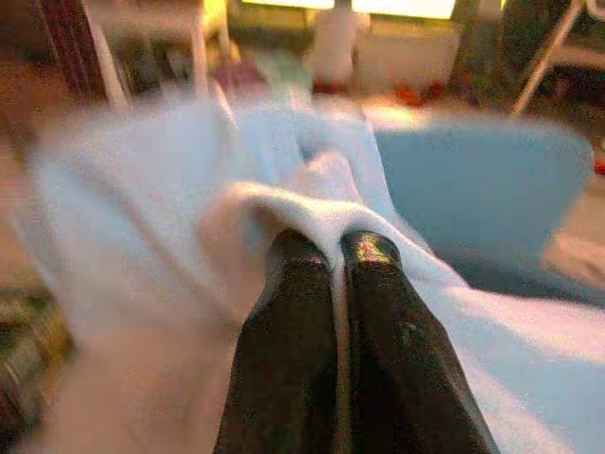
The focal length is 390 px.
Check whether the point at (538, 391) lies at a greater depth than the point at (135, 191). Answer in JSON.
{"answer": false}
